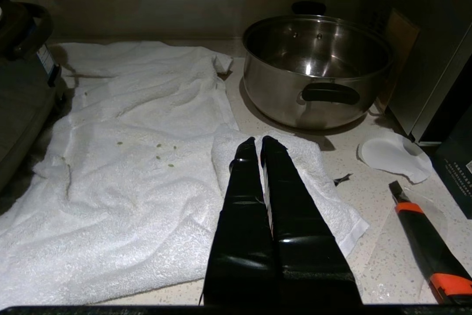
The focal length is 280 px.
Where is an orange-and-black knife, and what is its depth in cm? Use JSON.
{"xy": [432, 249], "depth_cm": 32.7}
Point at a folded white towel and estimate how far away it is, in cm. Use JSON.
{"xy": [309, 175], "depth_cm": 33.7}
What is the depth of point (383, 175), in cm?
42.5
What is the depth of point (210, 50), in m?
0.624
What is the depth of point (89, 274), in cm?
30.2
